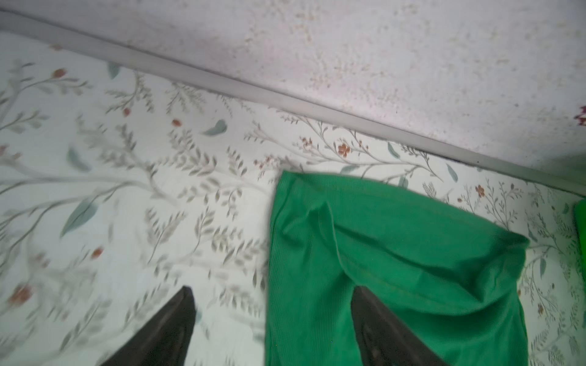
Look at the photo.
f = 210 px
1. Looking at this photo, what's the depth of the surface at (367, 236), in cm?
23.9 cm
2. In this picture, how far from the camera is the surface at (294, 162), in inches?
9.1 in
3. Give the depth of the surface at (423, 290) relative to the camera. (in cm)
24.0 cm
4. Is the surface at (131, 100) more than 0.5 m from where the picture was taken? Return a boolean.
false
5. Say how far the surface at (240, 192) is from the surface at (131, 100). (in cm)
13.0 cm
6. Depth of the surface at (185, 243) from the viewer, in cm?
18.6 cm
